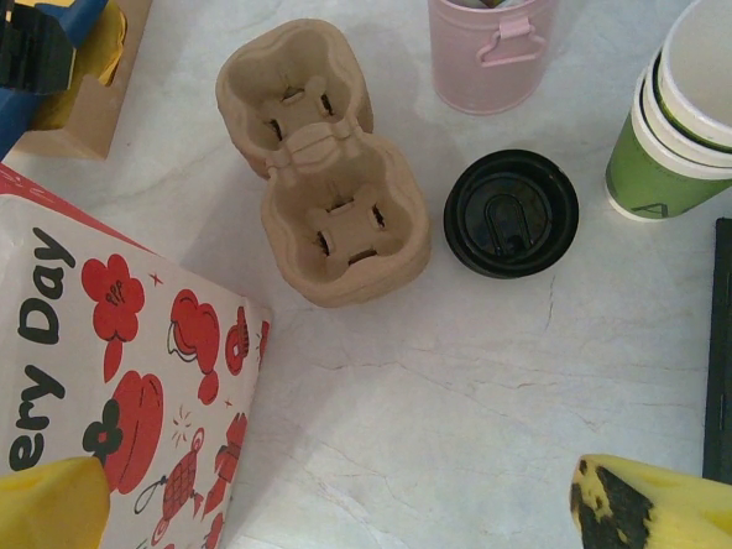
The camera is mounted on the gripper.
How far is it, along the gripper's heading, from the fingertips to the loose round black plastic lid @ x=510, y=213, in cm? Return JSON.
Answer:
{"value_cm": 28.1}
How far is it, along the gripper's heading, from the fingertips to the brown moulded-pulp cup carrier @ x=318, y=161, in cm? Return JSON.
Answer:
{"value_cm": 27.8}
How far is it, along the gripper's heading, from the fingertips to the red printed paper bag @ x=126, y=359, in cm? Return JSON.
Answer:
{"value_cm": 11.5}
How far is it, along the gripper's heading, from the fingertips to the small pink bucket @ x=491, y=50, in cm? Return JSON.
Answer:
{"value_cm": 30.3}
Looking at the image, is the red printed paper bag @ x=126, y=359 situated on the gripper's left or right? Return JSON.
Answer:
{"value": "left"}
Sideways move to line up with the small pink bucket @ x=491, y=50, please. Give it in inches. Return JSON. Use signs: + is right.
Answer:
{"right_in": 4.2}
